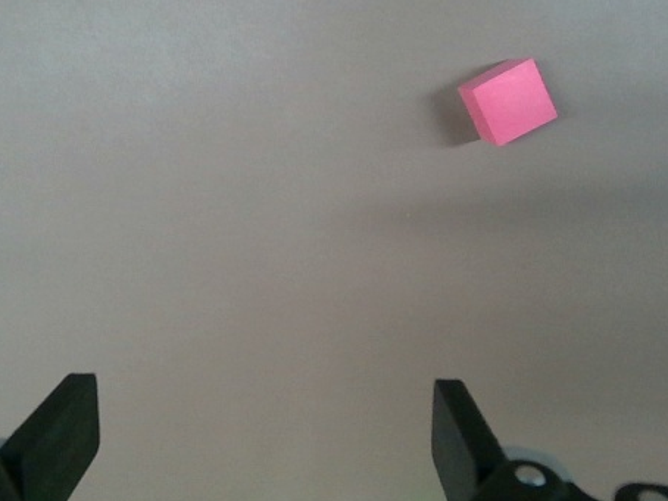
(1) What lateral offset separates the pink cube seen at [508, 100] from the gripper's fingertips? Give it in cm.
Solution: 19.6 right
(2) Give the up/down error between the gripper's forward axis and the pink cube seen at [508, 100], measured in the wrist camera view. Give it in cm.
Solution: 11.6 up
